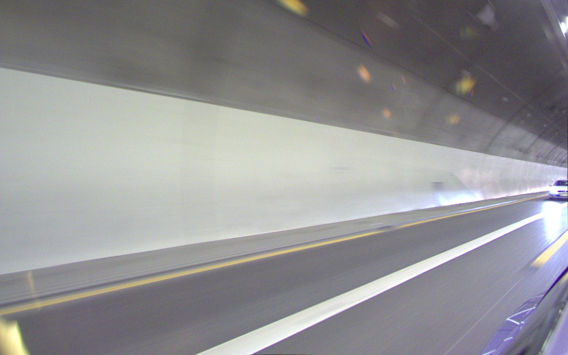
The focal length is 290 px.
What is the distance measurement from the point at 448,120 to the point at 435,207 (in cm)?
400

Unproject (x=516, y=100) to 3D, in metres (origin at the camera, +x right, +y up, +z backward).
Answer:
(13.26, 3.98, -16.49)

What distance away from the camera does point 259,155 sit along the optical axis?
25.2 ft

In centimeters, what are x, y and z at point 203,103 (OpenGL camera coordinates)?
(-168, 149, -642)

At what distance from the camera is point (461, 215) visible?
11438 millimetres

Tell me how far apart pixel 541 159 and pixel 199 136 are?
123ft

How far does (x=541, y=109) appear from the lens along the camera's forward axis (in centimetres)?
1985

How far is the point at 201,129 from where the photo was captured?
6.57m

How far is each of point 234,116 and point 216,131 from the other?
0.57 meters

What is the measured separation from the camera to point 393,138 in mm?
11719

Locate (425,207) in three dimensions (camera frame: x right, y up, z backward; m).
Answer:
(6.67, -1.46, -13.51)

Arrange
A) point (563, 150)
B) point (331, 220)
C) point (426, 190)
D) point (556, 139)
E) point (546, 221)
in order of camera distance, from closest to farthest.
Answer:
point (331, 220) < point (546, 221) < point (426, 190) < point (556, 139) < point (563, 150)

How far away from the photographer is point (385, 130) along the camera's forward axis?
11.1 metres

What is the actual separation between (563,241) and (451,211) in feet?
16.5

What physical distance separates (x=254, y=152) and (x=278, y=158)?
81cm

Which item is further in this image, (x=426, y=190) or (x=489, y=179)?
(x=489, y=179)

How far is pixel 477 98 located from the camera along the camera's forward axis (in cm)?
1395

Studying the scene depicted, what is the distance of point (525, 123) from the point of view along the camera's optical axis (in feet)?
66.9

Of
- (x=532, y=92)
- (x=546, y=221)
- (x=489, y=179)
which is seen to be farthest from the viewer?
(x=489, y=179)

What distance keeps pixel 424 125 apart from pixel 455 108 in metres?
2.02

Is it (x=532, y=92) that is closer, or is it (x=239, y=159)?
(x=239, y=159)

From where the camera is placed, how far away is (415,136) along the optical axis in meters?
12.8
